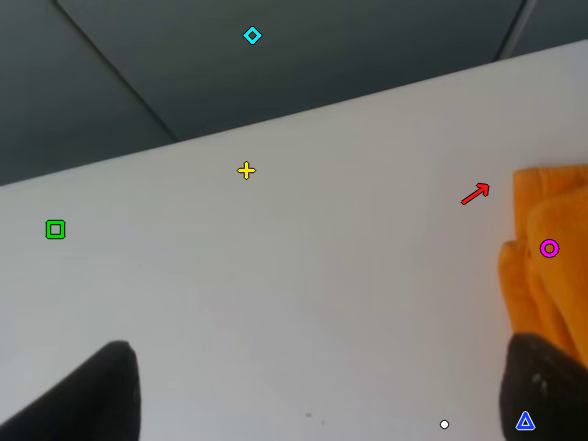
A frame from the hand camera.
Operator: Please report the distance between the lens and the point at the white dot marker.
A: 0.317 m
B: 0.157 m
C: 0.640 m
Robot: A
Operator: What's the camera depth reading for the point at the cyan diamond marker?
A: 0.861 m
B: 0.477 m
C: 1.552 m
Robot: B
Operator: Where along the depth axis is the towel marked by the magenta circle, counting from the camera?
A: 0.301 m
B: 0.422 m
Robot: A
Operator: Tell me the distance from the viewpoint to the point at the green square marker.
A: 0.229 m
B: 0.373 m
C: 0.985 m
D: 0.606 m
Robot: B
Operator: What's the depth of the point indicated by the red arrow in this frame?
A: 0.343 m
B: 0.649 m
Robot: A
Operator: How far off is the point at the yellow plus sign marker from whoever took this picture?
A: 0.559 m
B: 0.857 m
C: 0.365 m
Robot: C
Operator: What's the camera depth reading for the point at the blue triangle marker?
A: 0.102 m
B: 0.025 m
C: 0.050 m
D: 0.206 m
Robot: A
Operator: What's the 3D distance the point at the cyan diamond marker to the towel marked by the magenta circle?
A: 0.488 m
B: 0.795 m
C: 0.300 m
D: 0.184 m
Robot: C
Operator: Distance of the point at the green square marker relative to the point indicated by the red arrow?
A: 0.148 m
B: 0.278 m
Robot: B
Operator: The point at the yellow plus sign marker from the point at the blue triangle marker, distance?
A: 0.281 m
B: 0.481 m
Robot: A
